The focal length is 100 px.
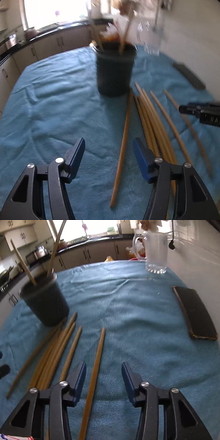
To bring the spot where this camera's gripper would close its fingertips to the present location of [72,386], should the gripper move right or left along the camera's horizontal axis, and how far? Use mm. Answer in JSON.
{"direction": "left", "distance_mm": 22}

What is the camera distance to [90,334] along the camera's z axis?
0.567ft

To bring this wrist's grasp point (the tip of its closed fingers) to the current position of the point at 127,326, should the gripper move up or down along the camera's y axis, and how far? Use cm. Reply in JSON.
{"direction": "up", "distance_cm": 5.0}

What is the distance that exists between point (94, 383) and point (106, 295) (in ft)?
0.617

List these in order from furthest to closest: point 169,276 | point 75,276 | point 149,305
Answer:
point 75,276 → point 169,276 → point 149,305

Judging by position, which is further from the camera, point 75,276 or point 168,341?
point 75,276

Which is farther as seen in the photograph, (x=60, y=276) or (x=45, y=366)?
(x=60, y=276)

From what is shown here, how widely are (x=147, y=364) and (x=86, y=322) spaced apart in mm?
128

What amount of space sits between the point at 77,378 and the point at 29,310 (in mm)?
317

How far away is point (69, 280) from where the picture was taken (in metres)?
0.325

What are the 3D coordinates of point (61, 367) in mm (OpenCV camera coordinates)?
(-75, 59, 141)

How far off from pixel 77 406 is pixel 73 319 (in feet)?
0.506

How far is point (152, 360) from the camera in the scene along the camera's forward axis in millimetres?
132

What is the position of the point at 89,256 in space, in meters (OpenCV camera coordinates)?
(-0.243, -0.971, 1.086)

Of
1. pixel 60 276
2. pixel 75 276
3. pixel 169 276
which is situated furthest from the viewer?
pixel 60 276

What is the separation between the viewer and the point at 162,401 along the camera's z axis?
0.061 metres

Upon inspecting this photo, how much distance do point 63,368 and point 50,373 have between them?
25mm

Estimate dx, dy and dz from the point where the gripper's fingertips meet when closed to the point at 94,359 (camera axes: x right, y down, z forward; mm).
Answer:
(-16, -3, 18)

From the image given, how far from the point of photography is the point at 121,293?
9.00 inches

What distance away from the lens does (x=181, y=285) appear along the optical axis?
0.775 feet

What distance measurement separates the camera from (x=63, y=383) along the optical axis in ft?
0.229

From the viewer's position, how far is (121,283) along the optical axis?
256 millimetres

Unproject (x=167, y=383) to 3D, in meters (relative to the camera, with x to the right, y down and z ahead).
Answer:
(0.077, 0.069, 0.108)

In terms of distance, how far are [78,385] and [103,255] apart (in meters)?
1.423

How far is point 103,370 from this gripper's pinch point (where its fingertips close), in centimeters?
1.2

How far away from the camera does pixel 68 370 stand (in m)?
0.137

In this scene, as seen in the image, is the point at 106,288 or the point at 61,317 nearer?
the point at 61,317
